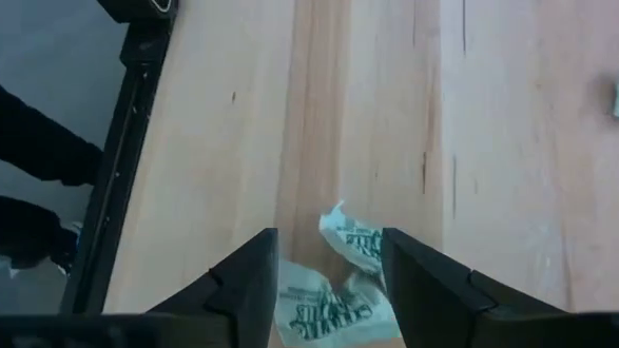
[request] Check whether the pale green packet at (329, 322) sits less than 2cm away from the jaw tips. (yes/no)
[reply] No
